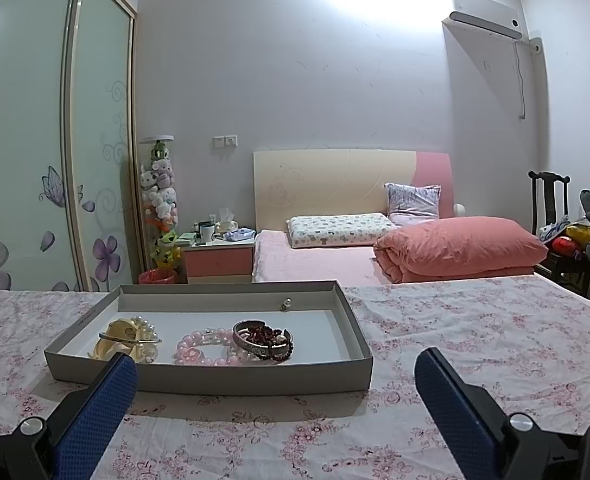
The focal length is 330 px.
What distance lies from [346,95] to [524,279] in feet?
6.75

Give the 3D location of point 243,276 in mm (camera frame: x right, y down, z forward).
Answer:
(-319, 230, 2079)

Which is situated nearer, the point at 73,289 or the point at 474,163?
the point at 73,289

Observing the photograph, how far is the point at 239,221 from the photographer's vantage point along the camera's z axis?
7.809 ft

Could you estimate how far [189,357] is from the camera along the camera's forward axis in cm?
31.6

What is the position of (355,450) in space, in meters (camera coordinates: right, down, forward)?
(0.046, 0.152, 0.207)

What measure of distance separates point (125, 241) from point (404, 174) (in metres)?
2.01

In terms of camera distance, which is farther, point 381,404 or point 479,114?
point 479,114

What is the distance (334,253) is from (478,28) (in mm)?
2389

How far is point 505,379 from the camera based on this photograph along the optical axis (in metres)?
0.27

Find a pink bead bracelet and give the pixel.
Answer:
[204,348]

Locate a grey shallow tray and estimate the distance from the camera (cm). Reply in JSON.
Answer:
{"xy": [223, 375], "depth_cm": 26.6}

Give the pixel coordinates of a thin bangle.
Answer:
[126,339]

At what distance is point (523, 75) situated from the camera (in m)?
2.30

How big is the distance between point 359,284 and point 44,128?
1613mm

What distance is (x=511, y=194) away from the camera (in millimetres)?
2485

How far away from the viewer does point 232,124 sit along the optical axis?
2.25 metres

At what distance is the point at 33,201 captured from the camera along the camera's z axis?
1134 mm

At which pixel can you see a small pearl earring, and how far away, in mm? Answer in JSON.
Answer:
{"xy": [287, 305], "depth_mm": 456}

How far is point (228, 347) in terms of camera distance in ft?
1.18
